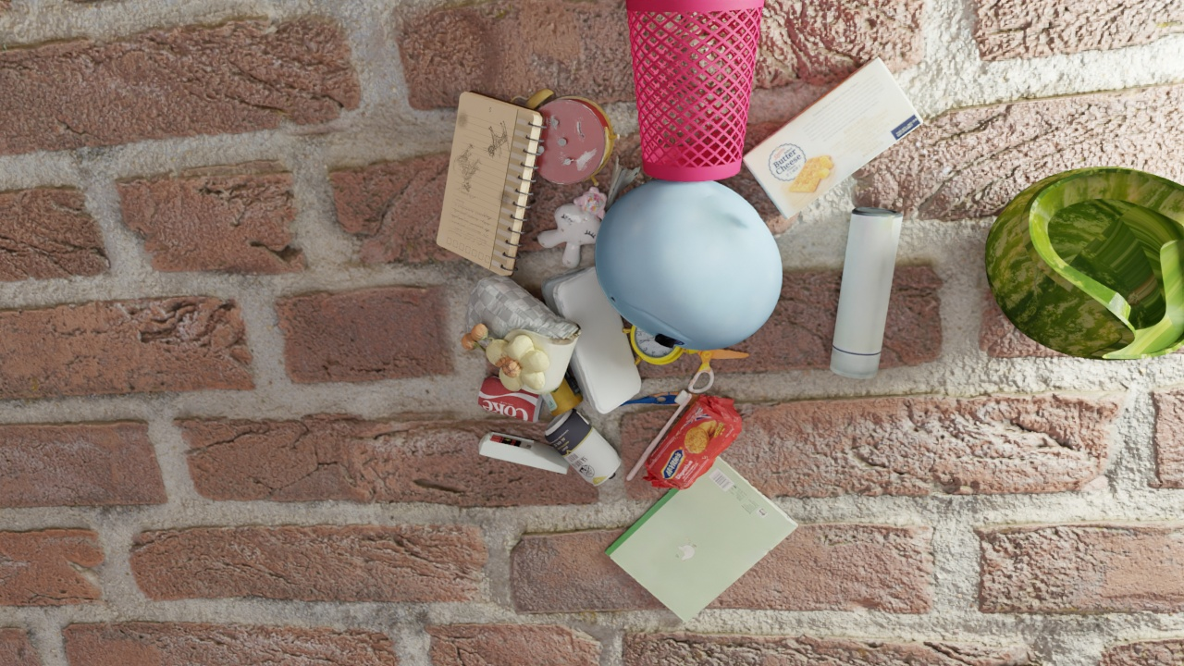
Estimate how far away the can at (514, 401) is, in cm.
129.0
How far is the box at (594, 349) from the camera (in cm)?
125.7
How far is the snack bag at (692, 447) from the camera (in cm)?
125.7
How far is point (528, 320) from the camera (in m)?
1.109
